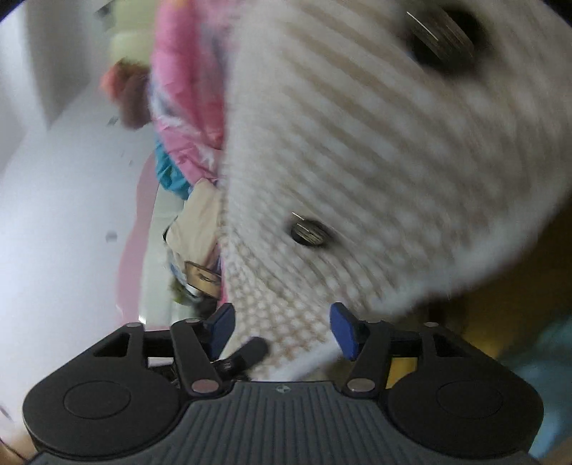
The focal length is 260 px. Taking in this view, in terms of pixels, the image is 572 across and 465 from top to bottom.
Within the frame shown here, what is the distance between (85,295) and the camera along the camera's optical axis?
4.000 ft

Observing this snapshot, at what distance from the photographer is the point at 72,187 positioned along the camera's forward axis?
148.9 centimetres

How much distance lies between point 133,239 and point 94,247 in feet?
0.961

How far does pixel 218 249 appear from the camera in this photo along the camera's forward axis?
704 millimetres

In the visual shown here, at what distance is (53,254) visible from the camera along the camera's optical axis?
1.256 metres

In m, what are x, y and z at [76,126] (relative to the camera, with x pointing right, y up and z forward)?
(-1.927, 1.104, 1.733)

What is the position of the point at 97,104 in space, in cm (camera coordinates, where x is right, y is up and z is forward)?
(-185.3, 139.2, 189.2)

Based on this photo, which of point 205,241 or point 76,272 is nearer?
point 205,241

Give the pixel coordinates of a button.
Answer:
[310, 233]

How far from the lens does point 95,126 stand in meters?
1.775

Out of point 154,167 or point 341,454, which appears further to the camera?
point 154,167

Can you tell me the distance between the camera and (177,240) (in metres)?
0.799

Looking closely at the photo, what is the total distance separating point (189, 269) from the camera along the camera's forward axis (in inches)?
29.05

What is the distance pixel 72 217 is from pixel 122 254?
0.541 metres

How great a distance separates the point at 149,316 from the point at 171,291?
18.0 centimetres

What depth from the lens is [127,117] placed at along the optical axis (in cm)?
99.0

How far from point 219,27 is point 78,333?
156.9cm
